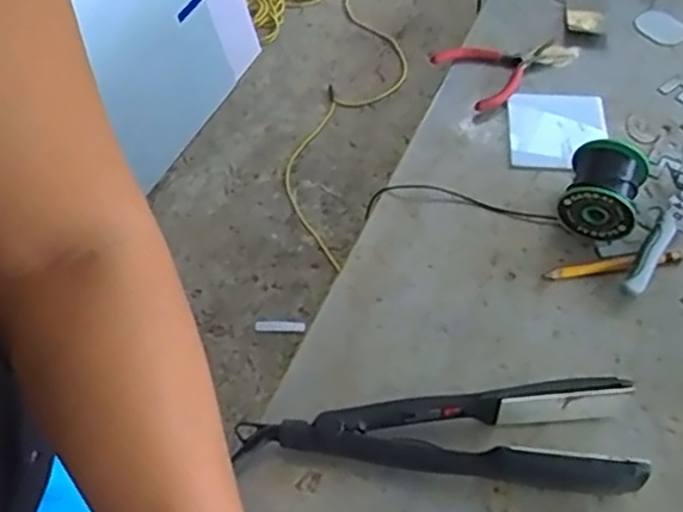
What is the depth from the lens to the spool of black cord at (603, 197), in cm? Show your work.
Opposite edges: (618, 141), (587, 238)
Actual size across the line of sight ≈ 9.8 cm
Apparent size = sqrt((618 - 587)^2 + (238 - 141)^2) = 102 px
Focal length ≈ 730 px
Distance from the camera = focal length * actual size / apparent size = 730 * 9.8 / 102 = 70.1 cm
